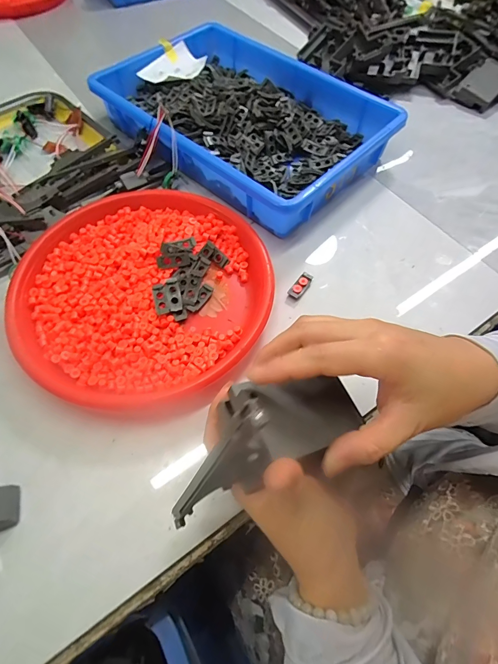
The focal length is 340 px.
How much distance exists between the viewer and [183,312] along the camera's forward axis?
351mm

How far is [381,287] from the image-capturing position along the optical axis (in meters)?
0.391

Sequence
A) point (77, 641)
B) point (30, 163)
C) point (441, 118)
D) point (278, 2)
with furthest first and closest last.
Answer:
point (278, 2) > point (441, 118) > point (30, 163) > point (77, 641)

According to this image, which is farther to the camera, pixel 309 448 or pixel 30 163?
pixel 30 163

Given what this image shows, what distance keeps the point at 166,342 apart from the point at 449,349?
24.0 cm

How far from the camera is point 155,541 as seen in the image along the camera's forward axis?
0.864 feet

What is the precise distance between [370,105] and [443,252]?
0.755 ft

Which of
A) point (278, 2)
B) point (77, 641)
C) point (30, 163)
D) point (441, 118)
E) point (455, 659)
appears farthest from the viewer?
point (278, 2)

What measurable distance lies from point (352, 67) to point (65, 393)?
1.983 feet

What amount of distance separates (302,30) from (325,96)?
317mm

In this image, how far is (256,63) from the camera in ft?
1.787

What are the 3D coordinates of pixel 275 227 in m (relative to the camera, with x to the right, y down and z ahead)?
(0.031, -0.122, 0.399)

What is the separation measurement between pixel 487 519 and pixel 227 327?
0.265 meters

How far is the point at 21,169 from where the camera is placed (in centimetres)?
46.4

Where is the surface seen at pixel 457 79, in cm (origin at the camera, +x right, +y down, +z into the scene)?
(33.2, -40.2, 54.2)

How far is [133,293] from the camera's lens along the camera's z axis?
1.181 feet

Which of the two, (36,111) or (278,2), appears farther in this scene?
(278,2)

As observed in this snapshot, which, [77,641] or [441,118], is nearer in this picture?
[77,641]

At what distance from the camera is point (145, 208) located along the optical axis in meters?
0.408

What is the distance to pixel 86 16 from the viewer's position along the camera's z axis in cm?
68.6

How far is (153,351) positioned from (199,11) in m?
0.815

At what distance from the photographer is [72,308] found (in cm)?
34.2

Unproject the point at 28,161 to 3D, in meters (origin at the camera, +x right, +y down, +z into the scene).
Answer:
(-0.304, -0.235, 0.468)
